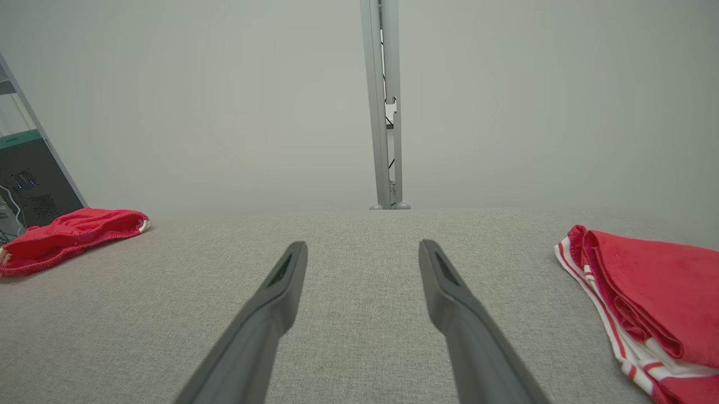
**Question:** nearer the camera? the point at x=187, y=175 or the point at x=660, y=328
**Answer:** the point at x=660, y=328

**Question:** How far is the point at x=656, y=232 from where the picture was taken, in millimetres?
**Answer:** about 333 millimetres

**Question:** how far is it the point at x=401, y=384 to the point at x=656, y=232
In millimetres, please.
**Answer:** about 387 millimetres

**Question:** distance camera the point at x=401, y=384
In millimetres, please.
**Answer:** about 188 millimetres

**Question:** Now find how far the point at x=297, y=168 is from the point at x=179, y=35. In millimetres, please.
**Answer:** about 396 millimetres

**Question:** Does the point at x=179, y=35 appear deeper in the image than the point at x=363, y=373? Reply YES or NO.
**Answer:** YES

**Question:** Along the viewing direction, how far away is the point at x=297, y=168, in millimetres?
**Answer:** about 739 millimetres

